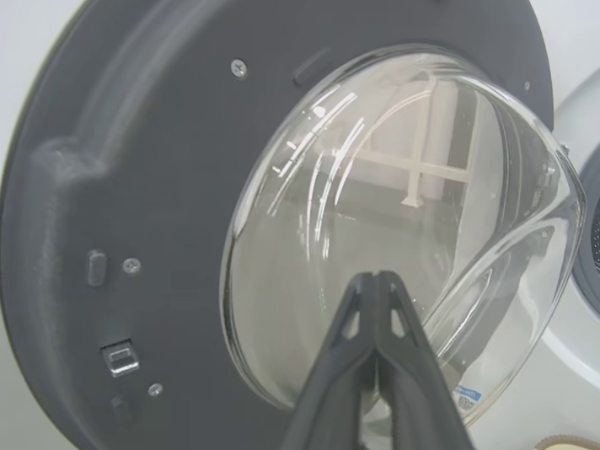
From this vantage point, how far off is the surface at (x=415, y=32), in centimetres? roughly 21.4 cm
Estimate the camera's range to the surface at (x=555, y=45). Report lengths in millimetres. roughly 366 mm
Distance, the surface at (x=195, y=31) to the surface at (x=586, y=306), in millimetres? roughly 516 mm
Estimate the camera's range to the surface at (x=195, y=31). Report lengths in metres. roughly 0.165 m
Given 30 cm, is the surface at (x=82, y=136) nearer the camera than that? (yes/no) yes
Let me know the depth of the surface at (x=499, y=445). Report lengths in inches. roughly 22.9 in
